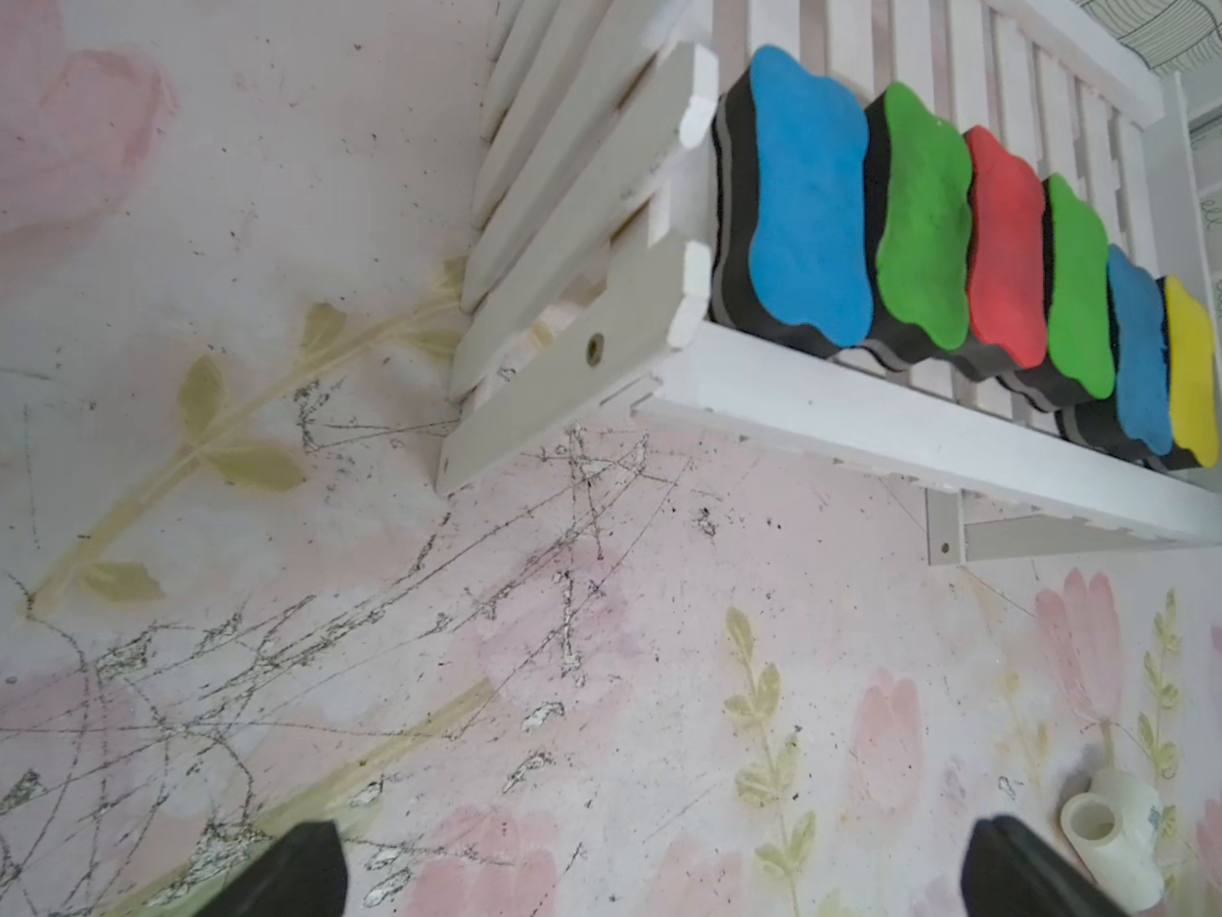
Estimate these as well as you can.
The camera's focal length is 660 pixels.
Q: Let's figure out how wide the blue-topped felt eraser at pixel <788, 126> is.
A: 1.5 in
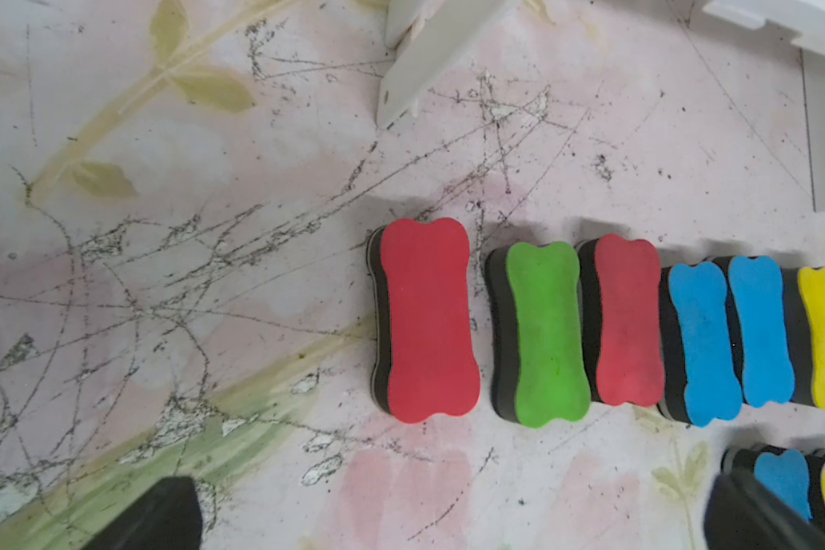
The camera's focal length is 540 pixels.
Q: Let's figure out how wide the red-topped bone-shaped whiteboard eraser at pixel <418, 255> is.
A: 1.4 in
